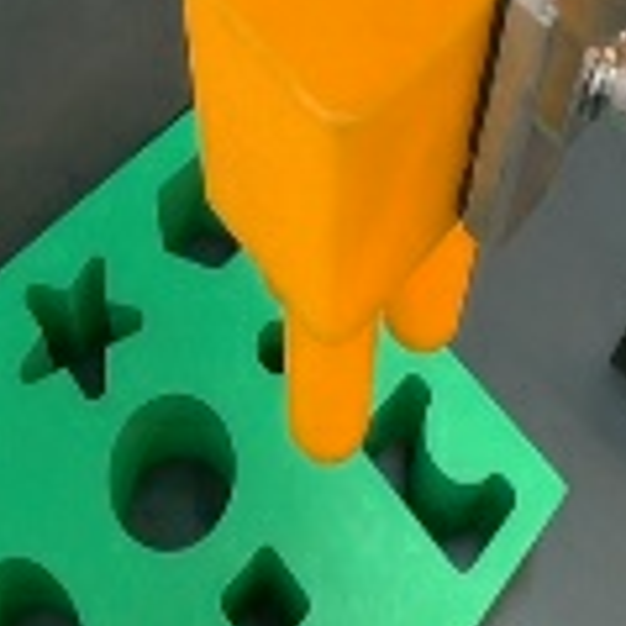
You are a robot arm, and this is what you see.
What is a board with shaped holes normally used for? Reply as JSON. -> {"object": "board with shaped holes", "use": "sorting and fitting matching shapes into the holes"}
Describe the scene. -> A green board with cut-out holes of various shapes, including a star and an oval, lies on a grey surface. Orange gripper fingers reach down over it from the top of the view. Part of a metallic piece is visible at the upper right.
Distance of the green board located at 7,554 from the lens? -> 32.8 centimeters
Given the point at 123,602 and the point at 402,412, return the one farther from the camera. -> the point at 402,412
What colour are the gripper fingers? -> The gripper fingers are orange.
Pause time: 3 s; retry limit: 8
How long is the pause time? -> 3 seconds
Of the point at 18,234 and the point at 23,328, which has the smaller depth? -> the point at 23,328
